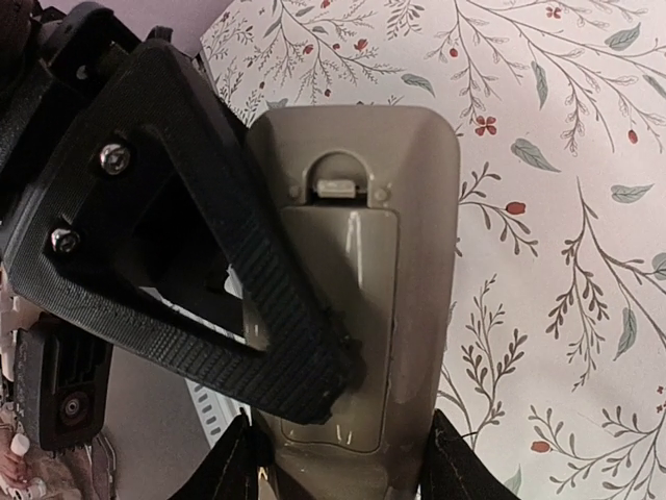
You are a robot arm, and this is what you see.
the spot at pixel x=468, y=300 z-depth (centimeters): 18.6
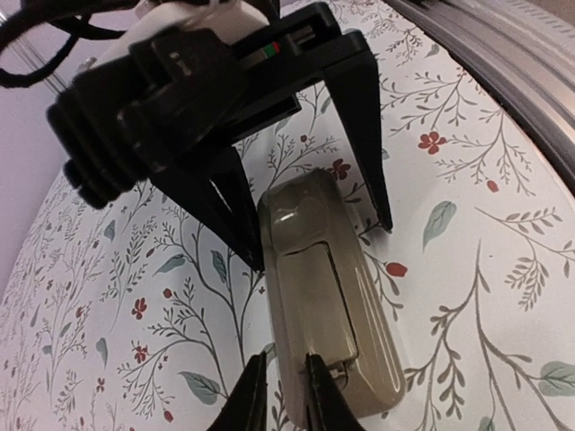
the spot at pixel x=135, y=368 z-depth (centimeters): 16.8
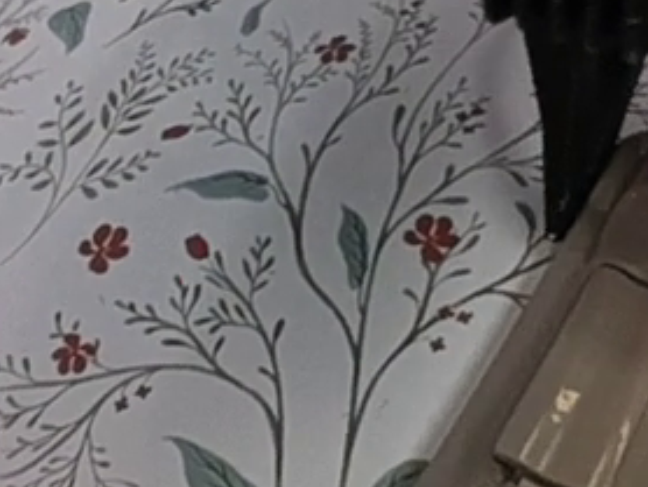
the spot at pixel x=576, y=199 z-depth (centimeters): 19.9
